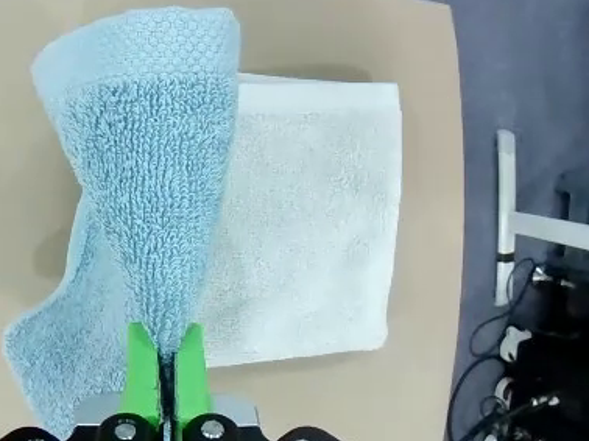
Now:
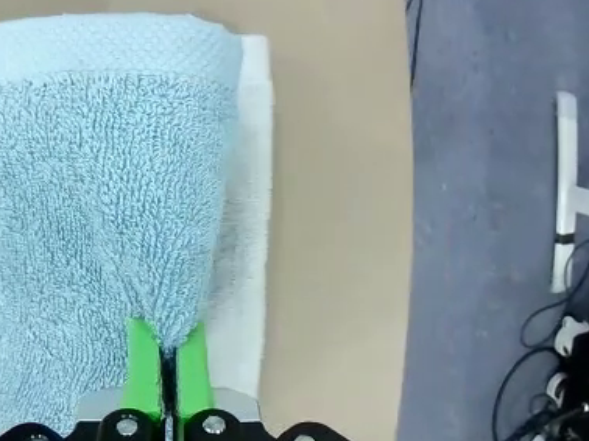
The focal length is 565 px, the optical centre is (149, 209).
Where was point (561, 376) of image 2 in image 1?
[507, 380]
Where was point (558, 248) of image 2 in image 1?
[500, 266]
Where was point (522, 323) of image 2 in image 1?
[471, 334]
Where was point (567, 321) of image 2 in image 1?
[511, 331]
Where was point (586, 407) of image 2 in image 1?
[534, 402]
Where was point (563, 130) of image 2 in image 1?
[503, 163]
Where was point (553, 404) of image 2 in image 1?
[502, 406]
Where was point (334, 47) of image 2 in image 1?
[424, 98]
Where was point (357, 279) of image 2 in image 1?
[436, 244]
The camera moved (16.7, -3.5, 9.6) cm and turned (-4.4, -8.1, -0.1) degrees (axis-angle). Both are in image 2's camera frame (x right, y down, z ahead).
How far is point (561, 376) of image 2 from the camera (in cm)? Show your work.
In image 1: (507, 380)
Lens distortion: too large to triangulate
Depth by eye ≈ 117.2 cm
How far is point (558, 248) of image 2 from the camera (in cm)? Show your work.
In image 1: (500, 266)
Lens distortion: too large to triangulate
Depth by eye ≈ 113.8 cm
